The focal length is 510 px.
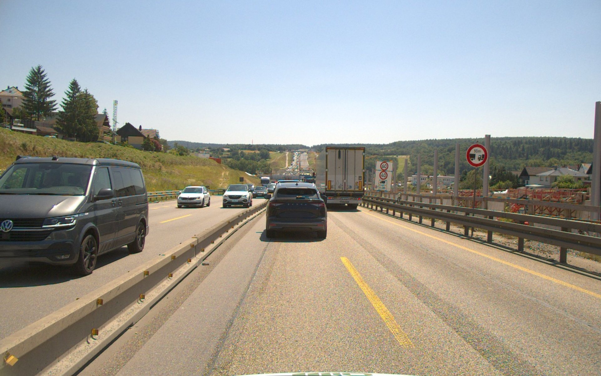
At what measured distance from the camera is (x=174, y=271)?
7843 millimetres

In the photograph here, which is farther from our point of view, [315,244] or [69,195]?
[315,244]

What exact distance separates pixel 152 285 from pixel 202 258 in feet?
11.3

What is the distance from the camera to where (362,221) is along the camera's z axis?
72.8ft

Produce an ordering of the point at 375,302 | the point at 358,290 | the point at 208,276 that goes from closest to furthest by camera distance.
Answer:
the point at 375,302 < the point at 358,290 < the point at 208,276

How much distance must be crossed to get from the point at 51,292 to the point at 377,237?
10.3 m

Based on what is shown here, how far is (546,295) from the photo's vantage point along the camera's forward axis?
7.35m

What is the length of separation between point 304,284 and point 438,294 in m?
2.06

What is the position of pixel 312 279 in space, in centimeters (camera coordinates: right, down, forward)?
(12, 150, 845)

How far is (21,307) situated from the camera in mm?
6308

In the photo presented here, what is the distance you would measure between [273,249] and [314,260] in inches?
81.8

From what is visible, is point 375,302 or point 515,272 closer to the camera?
point 375,302

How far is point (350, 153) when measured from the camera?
3301 cm

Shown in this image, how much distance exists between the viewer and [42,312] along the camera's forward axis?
19.9 feet

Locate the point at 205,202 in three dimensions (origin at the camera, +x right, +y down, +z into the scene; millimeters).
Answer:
(-7124, 1220, 35959)

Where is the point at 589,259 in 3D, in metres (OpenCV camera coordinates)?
(6.19, 1.55, 11.00)

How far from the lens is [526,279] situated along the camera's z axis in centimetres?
872

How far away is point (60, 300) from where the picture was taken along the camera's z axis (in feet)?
21.7

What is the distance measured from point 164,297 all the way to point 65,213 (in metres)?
2.93

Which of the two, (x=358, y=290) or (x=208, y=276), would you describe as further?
(x=208, y=276)

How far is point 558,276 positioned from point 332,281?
13.2 ft

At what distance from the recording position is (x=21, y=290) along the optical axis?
24.1ft

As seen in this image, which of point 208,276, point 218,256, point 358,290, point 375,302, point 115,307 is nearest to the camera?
point 115,307
